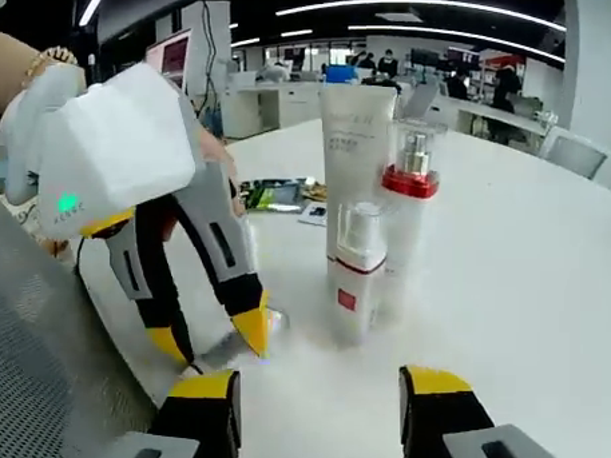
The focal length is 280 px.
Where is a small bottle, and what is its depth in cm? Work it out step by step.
Position in the image: (360, 250)
Opposite edges: (333, 270), (381, 275)
Size in pixels = √((381 - 333)² + (275 - 270)²) = 48 px
Actual size ≈ 3.2 cm
Depth = focal length × actual size / size in pixels = 280 × 3.2 / 48 = 18.7 cm
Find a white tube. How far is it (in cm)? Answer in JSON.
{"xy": [357, 112], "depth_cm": 18.7}
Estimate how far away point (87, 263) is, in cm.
31.7
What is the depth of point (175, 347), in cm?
17.1
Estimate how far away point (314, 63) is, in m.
4.789
